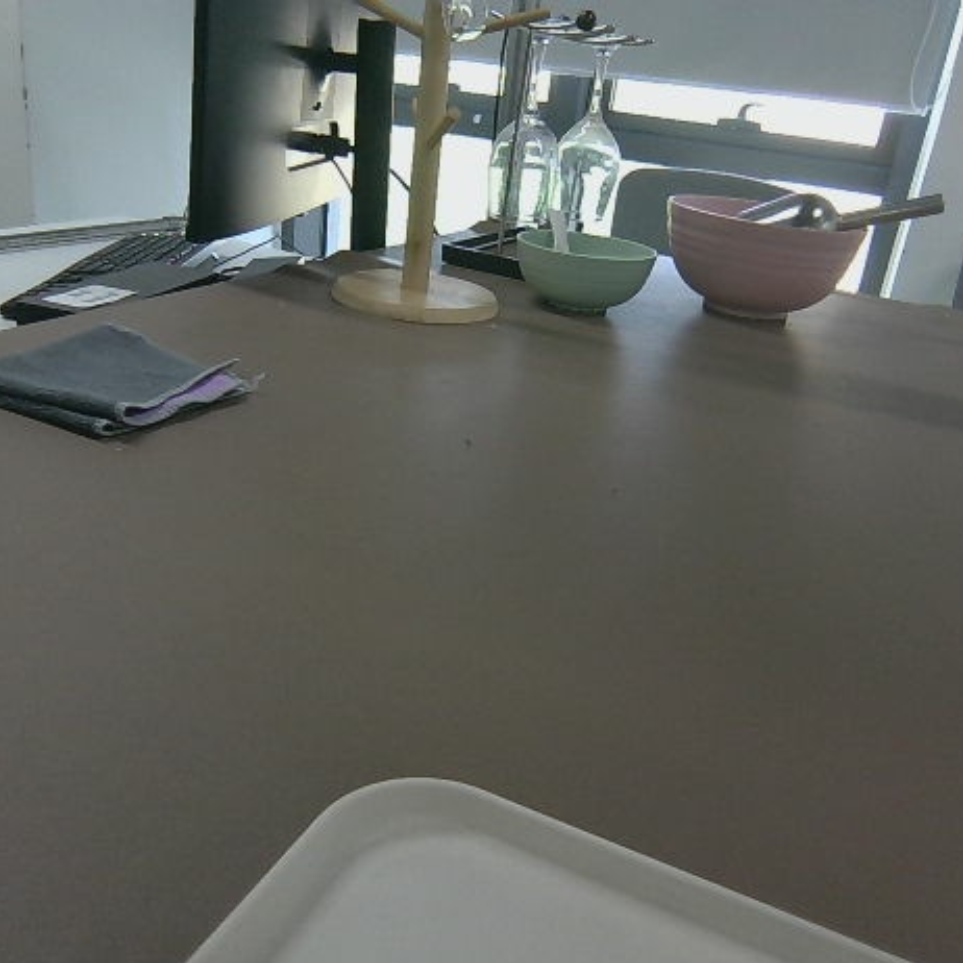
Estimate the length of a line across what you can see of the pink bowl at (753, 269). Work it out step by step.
True size ≈ 16.3 cm
Edges: (670, 239), (835, 281)
Apparent size = sqrt((835 - 670)^2 + (281 - 239)^2) = 170 px
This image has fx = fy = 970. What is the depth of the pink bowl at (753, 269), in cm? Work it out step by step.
Depth = focal length * true size / apparent size = 970 * 16.3 / 170 = 93.0 cm
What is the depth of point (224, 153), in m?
0.870
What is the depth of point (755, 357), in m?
0.827
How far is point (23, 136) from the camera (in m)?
2.149
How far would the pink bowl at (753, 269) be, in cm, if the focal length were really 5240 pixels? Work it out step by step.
Depth = focal length * true size / apparent size = 5240 * 16.3 / 170 = 502.4 cm
